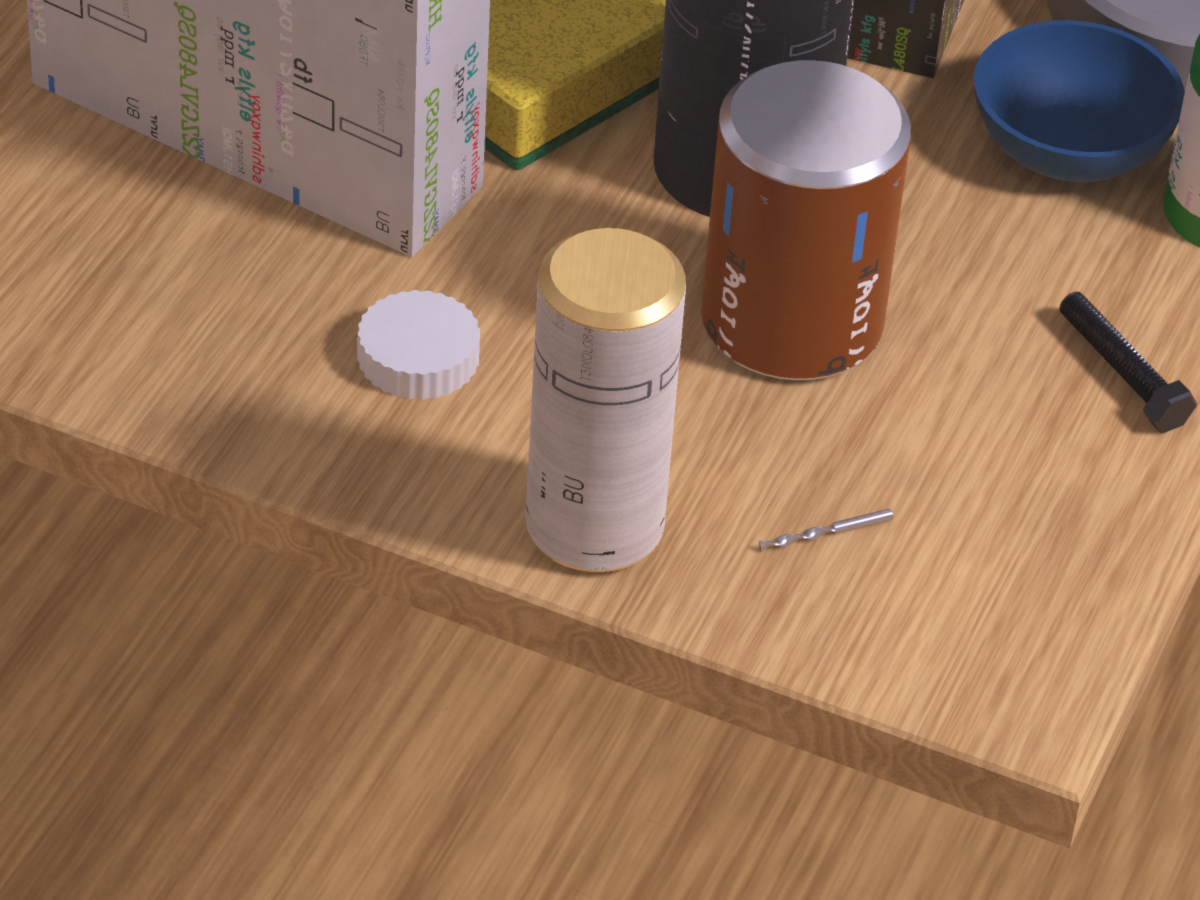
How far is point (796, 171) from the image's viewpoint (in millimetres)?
1491

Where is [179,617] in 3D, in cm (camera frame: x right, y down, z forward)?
(-27.0, 10.7, 252.7)

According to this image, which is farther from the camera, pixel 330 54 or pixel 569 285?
pixel 330 54

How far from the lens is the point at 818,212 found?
4.919 feet

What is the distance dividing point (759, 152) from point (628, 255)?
104 millimetres

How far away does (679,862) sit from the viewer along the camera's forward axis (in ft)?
7.894

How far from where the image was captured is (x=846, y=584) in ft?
4.893

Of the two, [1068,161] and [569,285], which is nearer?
[569,285]

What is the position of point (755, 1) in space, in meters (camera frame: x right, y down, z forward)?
(0.061, -0.176, 1.550)

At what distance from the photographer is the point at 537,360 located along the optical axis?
4.696ft

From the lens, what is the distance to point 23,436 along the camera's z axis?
1.542 meters

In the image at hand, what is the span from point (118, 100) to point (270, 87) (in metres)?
0.089

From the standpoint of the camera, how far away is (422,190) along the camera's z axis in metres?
1.589

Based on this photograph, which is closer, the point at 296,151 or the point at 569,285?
the point at 569,285

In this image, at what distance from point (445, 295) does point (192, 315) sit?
0.102 m

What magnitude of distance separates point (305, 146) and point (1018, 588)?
346mm

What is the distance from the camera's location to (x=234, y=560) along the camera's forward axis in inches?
100.98
